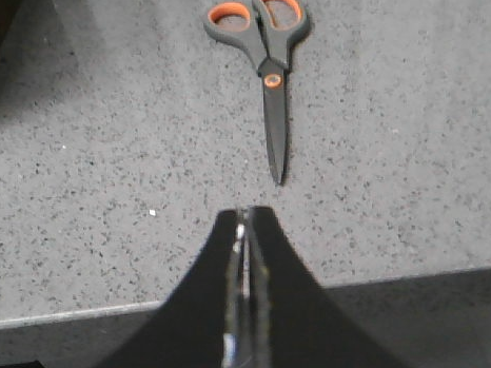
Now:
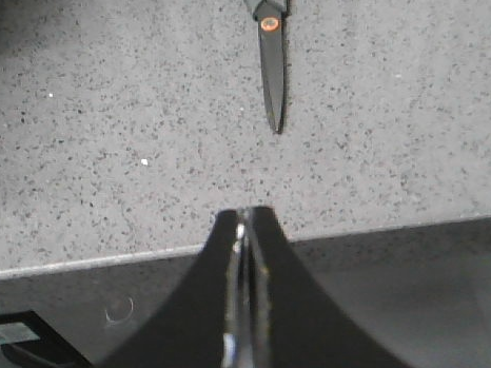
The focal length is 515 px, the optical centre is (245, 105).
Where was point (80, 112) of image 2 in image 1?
[92, 163]
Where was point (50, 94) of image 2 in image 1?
[63, 146]
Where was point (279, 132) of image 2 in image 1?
[281, 184]
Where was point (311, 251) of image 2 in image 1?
hidden
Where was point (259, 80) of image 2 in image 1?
[263, 134]
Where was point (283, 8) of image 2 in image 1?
[286, 66]
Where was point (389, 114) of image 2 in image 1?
[386, 167]
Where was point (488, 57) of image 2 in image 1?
[480, 113]
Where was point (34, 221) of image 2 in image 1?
[45, 270]
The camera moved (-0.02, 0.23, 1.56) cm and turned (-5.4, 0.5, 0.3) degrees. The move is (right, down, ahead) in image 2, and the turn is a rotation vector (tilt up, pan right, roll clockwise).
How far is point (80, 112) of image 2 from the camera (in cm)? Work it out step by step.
In image 1: (92, 163)
Lens distortion: small
With the camera's turn undone = (92, 163) rotated by (5.4, -0.5, -0.3) degrees = (88, 115)
Disparity in x = 88 − 80 = 8 px, too small to triangulate
Depth ≈ 29.8 cm
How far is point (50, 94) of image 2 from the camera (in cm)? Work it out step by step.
In image 1: (63, 146)
Lens distortion: small
With the camera's turn undone = (63, 146) rotated by (5.4, -0.5, -0.3) degrees = (59, 98)
Disparity in x = 59 − 50 = 9 px, too small to triangulate
Depth ≈ 31.1 cm
